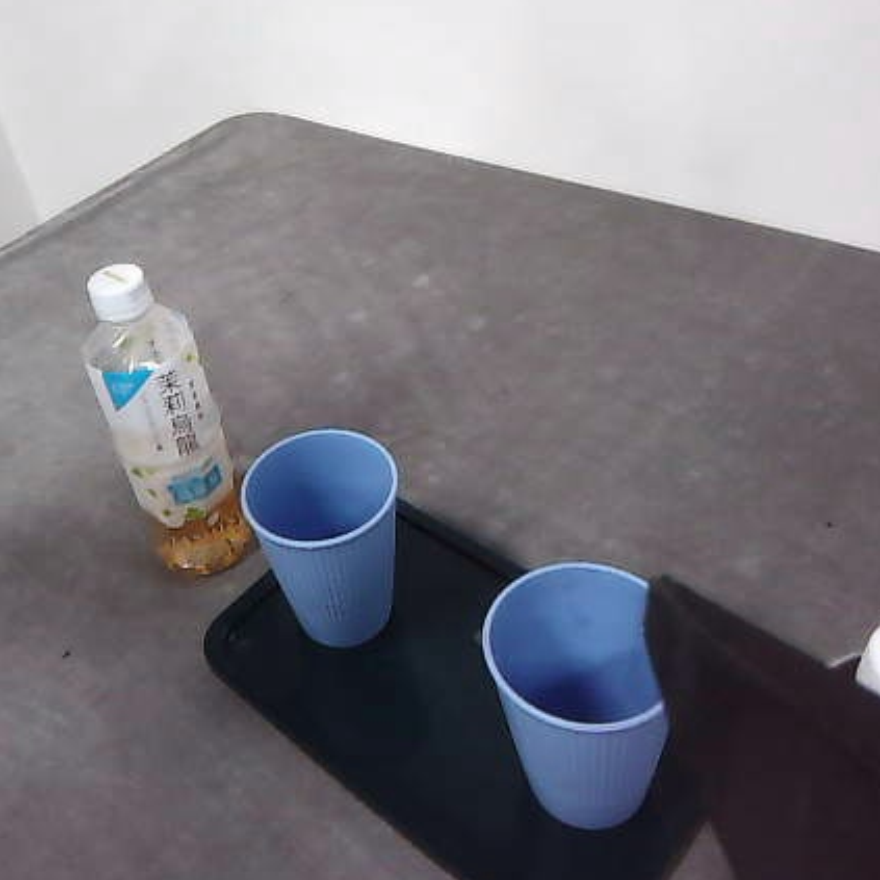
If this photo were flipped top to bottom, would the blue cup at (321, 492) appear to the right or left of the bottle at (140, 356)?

right

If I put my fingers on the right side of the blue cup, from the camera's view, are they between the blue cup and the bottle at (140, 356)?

no

